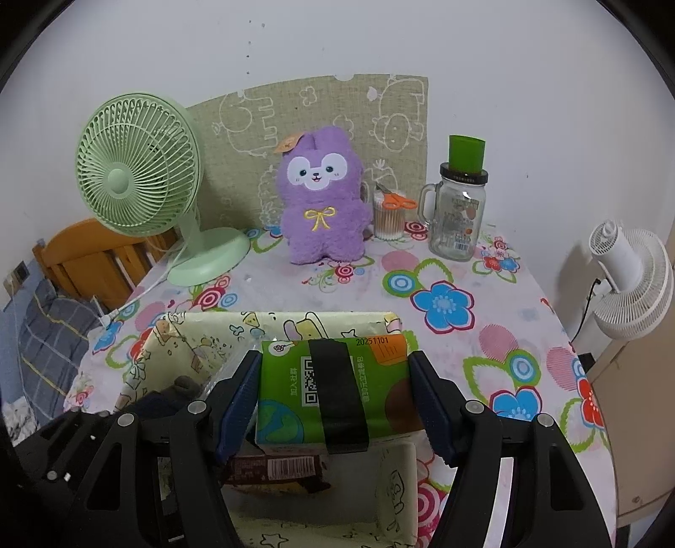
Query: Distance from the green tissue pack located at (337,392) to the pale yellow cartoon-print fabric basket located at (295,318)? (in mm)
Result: 86 mm.
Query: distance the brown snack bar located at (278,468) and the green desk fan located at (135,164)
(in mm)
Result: 343 mm.
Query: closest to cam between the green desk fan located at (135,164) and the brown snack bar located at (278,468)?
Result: The brown snack bar.
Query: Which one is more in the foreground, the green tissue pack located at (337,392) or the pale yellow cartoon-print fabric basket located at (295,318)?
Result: The green tissue pack.
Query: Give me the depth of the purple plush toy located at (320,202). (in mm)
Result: 356 mm.
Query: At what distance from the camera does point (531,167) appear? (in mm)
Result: 375 mm.
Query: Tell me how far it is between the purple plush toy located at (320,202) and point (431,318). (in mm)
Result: 217 mm.
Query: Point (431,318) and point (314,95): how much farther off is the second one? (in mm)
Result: 54 mm.
